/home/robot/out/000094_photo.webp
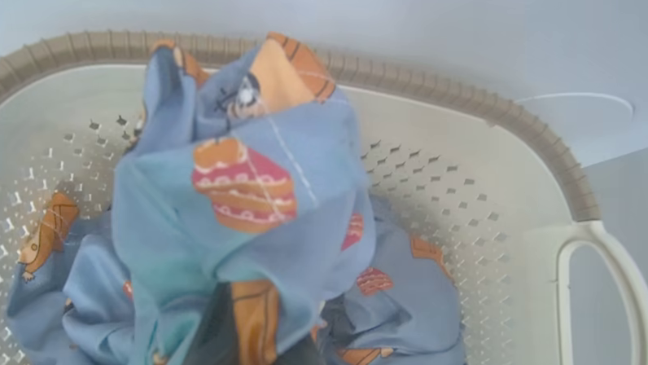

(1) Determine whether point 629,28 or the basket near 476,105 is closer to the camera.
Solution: point 629,28
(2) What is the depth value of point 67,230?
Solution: ~18.6 cm
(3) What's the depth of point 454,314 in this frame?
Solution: ~24.3 cm
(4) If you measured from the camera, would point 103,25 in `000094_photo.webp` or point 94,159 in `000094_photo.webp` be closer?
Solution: point 103,25 in `000094_photo.webp`
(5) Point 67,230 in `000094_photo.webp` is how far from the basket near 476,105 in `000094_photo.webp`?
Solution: ~21.1 cm
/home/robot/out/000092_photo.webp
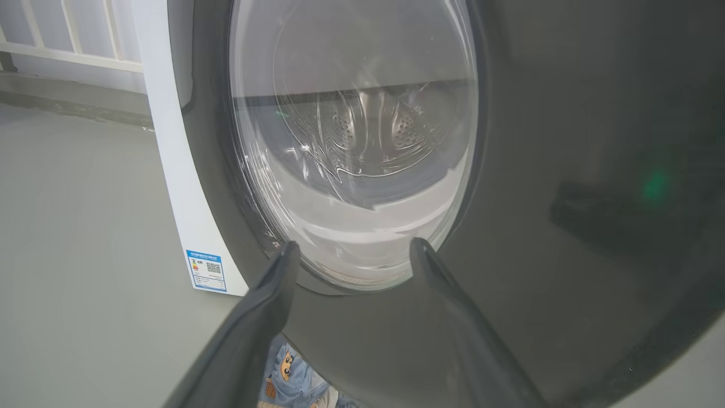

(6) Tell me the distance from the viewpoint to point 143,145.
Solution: ~103.1 cm
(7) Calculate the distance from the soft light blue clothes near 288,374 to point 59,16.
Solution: ~150.3 cm
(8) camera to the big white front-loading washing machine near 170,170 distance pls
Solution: ~42.5 cm
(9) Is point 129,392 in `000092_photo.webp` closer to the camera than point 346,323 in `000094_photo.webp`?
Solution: no
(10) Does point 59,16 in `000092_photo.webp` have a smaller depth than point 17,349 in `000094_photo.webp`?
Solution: no
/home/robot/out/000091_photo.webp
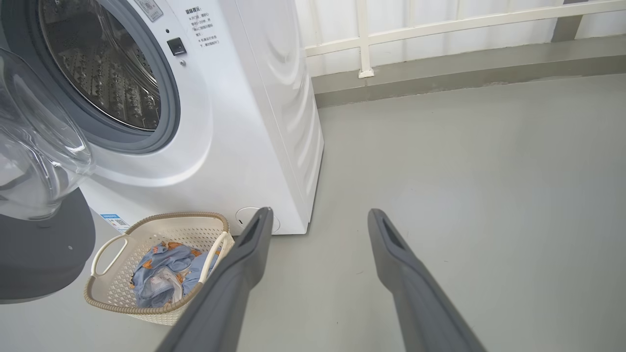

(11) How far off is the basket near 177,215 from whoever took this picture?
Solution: ~55.4 cm
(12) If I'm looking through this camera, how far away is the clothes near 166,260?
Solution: ~49.5 cm
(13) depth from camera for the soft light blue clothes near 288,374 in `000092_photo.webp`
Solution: ~40.7 cm
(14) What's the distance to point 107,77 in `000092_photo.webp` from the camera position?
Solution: ~110.6 cm
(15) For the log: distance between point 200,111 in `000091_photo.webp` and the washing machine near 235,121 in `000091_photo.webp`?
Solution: ~6.9 cm
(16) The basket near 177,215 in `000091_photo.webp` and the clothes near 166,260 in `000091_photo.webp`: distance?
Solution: ~10.4 cm
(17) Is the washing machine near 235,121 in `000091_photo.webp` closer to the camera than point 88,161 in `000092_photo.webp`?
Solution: yes
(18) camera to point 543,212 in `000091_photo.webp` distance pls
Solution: ~47.5 cm
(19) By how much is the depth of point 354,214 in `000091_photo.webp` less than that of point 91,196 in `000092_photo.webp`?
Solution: 16.4 cm
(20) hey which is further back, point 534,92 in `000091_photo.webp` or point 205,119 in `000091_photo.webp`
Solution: point 534,92 in `000091_photo.webp`
